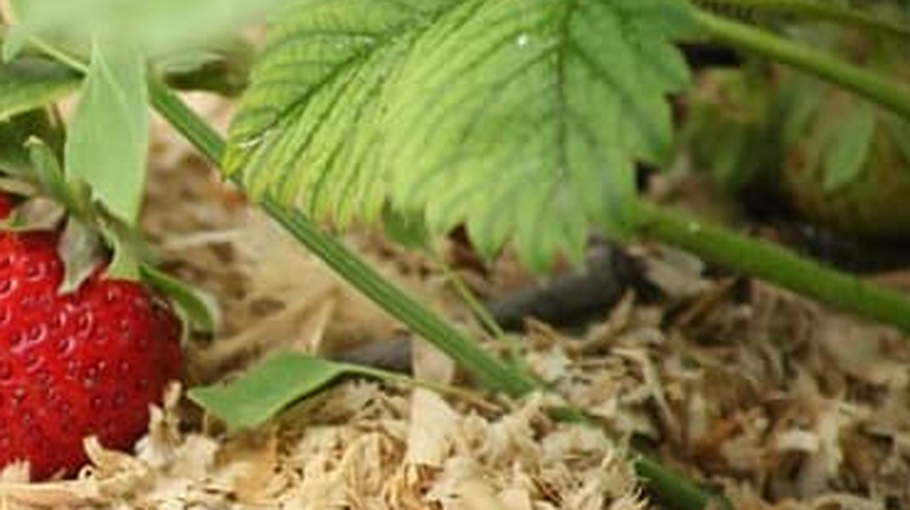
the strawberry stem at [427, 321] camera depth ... 34 centimeters.
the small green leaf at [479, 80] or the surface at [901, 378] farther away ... The surface at [901, 378].
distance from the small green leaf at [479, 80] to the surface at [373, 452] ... 5 centimeters.
